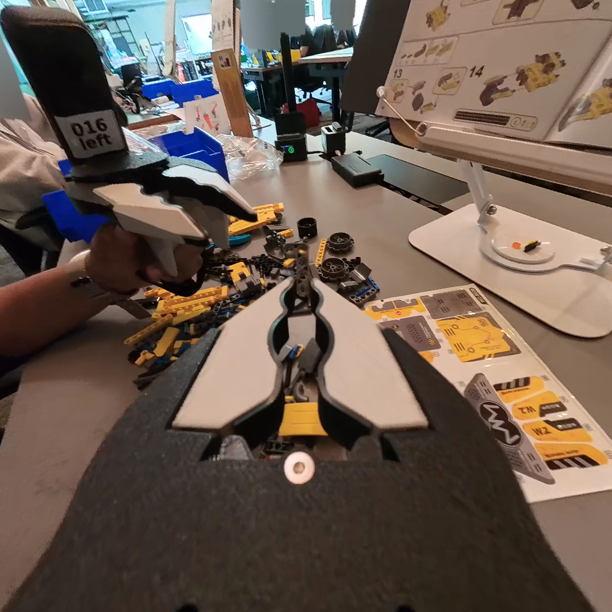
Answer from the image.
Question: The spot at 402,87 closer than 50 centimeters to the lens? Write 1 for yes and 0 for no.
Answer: 1

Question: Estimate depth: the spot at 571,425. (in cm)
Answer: 18.7

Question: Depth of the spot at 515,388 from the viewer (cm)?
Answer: 21.0

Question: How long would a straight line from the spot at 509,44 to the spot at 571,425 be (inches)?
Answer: 11.3

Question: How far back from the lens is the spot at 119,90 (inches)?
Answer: 67.5

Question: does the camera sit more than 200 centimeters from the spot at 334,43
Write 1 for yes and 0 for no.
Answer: 1

